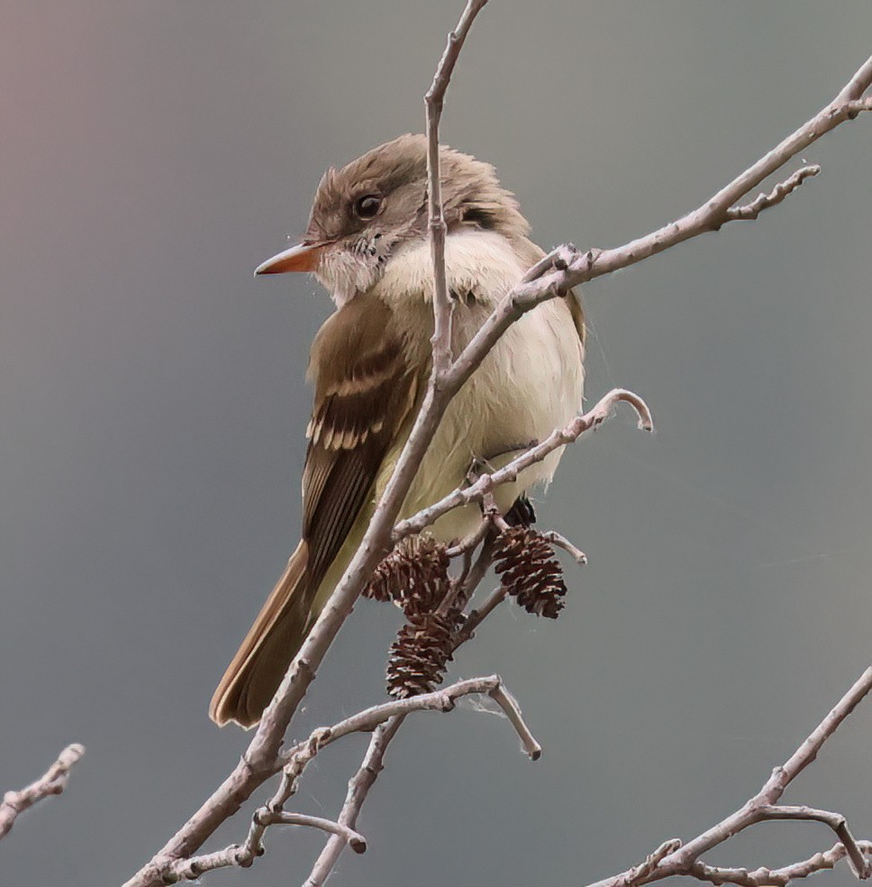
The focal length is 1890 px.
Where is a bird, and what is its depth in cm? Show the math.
Location: (398, 369)
Endpoints: (254, 725), (479, 161)
Size in pixels = √((479 - 254)² + (725 - 161)²) = 607 px
True size ≈ 13.8 cm
Distance = focal length × true size / size in pixels = 1890 × 13.8 / 607 = 43.0 cm
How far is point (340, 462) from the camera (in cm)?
43.0
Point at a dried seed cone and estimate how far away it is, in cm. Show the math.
Location: (530, 571)
Endpoints: (507, 530), (556, 617)
Size in pixels = √((556 - 507)² + (617 - 530)²) = 100 px
True size ≈ 1.9 cm
Distance = focal length × true size / size in pixels = 1890 × 1.9 / 100 = 35.9 cm
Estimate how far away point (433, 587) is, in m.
0.366
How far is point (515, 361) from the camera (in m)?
0.415
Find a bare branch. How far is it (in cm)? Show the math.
Location: (526, 461)
Endpoints: (393, 534), (640, 397)
Size in pixels = √((640 - 393)² + (534 - 397)²) = 282 px
True size ≈ 4.8 cm
Distance = focal length × true size / size in pixels = 1890 × 4.8 / 282 = 32.2 cm
